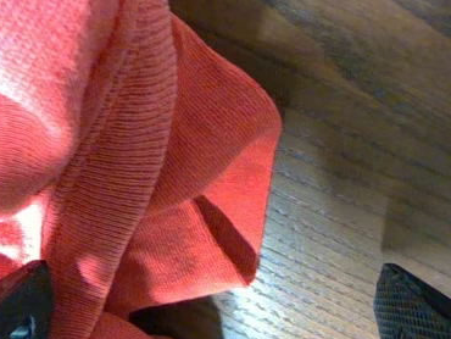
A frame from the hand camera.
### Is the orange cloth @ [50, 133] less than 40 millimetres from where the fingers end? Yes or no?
no

